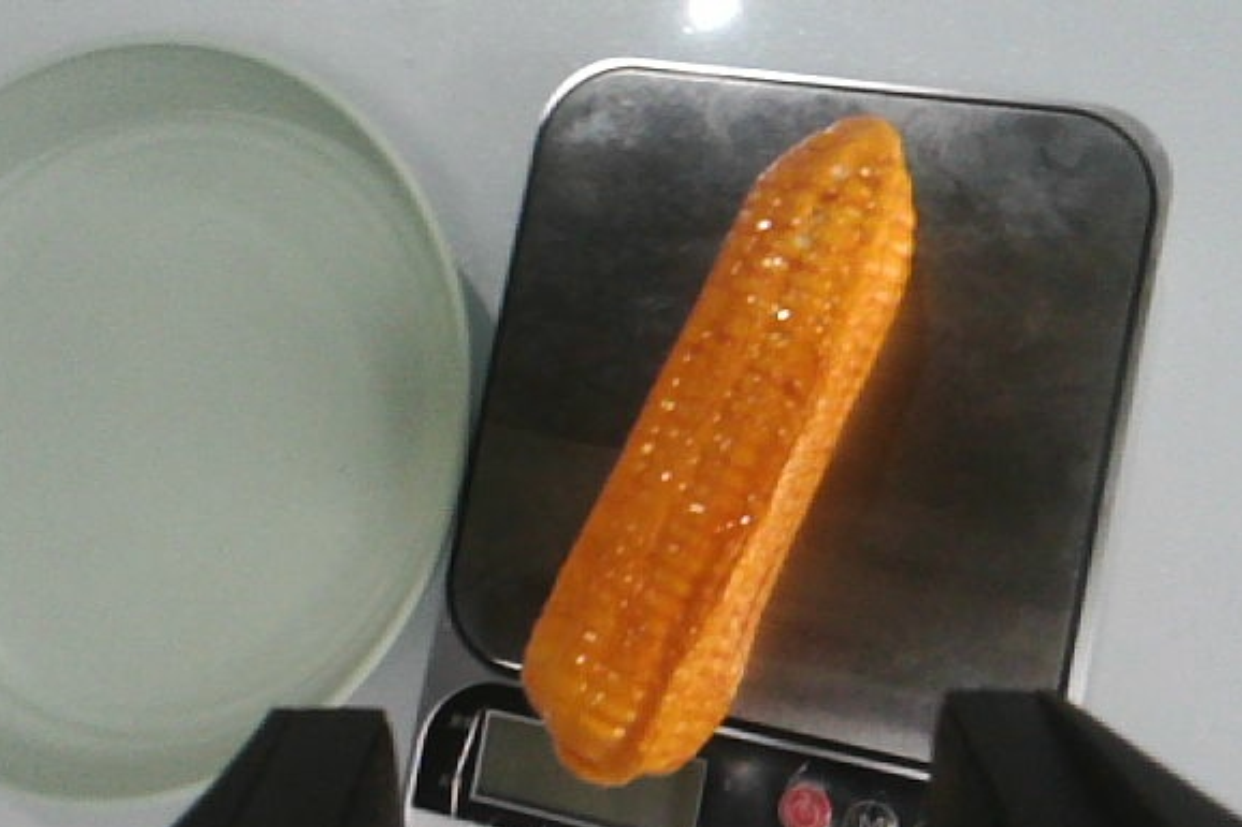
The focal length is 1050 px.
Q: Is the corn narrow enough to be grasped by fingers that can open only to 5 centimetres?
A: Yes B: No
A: A
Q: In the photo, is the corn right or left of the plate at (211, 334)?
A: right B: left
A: A
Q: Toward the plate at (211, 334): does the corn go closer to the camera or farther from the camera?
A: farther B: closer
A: A
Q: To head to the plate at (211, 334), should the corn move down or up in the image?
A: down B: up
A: B
